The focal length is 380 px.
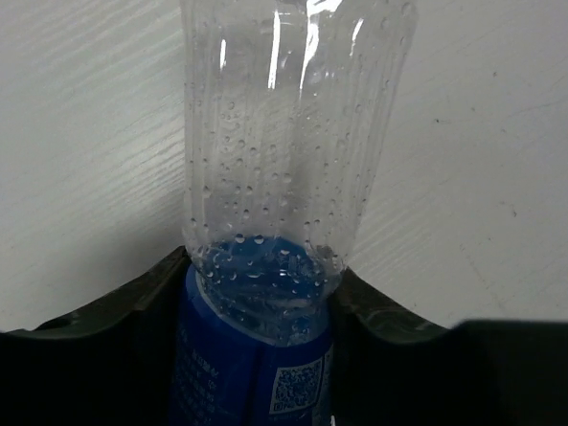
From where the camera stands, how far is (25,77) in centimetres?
14.1

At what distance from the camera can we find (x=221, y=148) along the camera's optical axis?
0.519 ft

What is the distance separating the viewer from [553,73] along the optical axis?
18.8cm

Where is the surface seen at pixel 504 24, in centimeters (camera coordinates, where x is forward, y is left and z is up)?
(18.2, -10.5, 9.0)

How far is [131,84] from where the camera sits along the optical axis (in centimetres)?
14.9

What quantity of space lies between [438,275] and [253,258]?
0.109m

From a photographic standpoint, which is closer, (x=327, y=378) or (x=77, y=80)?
(x=327, y=378)

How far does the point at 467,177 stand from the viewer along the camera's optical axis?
0.181 metres

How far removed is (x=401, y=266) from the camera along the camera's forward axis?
17.6cm

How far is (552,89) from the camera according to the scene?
18.9cm

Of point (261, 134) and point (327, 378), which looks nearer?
point (327, 378)

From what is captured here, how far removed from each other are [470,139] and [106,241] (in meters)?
0.170

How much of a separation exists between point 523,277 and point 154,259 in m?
0.177

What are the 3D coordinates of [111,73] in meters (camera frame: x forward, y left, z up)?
(0.147, 0.069, 0.056)

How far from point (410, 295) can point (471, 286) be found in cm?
3.2

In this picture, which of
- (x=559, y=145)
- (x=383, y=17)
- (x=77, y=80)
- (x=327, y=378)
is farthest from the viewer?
(x=559, y=145)

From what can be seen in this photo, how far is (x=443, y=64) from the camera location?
0.578 feet

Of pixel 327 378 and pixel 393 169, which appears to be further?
pixel 393 169

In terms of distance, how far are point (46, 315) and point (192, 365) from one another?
85 millimetres

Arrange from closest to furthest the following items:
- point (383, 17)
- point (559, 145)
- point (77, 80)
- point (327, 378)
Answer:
point (327, 378) → point (77, 80) → point (383, 17) → point (559, 145)

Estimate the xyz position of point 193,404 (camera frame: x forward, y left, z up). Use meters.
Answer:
(0.098, 0.024, -0.051)

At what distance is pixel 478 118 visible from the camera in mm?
181

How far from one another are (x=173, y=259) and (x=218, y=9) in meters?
0.105
